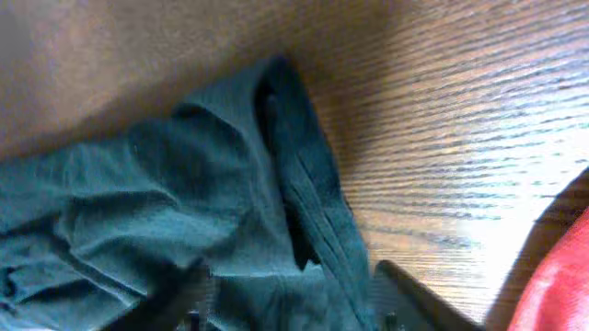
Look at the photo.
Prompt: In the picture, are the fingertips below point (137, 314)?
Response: No.

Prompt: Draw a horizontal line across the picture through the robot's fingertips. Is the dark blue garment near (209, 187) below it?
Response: No.

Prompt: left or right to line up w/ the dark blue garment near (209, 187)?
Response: Left, that's it.

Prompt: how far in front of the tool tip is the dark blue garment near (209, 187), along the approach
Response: The dark blue garment near (209, 187) is 0.059 m ahead.

